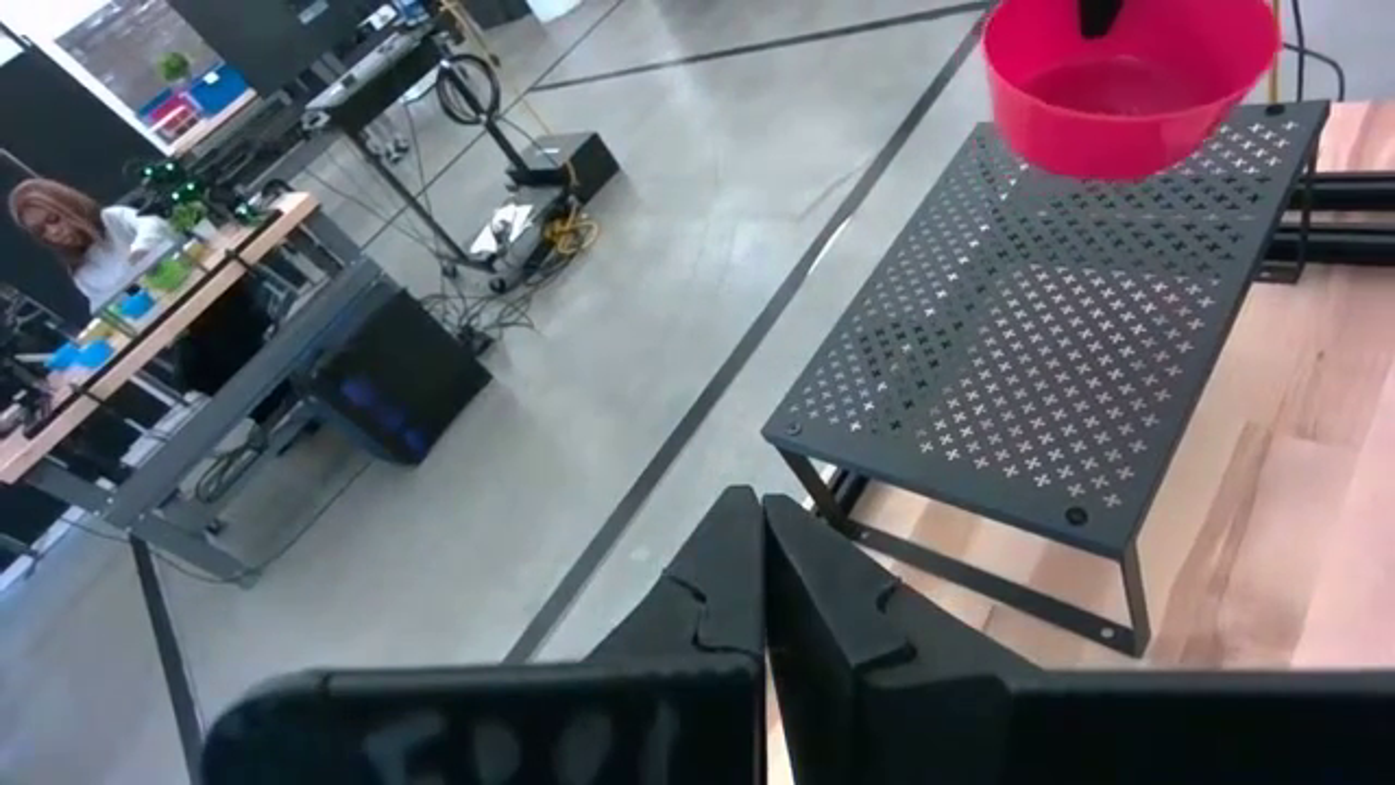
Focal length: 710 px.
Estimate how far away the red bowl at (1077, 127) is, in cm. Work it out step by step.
Real size ~ 10.9 cm
Edge pixels: (990, 90), (1247, 90)
Size in pixels = 1247 - 990 = 257 px
Depth = focal length * real size / size in pixels = 710 * 10.9 / 257 = 30.1 cm
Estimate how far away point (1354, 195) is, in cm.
49.0
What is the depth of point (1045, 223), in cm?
45.3
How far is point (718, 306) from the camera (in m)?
2.31
